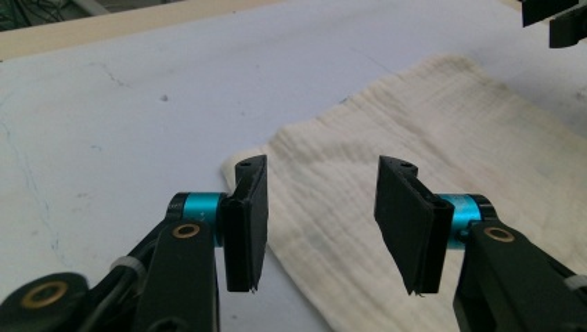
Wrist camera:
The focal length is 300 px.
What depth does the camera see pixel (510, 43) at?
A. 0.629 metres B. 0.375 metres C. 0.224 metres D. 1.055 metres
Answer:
B.
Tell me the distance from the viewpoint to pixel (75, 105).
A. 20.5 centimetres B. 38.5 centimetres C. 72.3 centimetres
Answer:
A.
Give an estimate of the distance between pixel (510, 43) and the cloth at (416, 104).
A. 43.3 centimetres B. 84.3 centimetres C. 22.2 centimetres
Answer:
C.
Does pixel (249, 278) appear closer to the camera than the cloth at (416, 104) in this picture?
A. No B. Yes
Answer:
B.
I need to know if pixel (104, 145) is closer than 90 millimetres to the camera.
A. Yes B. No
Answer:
B.
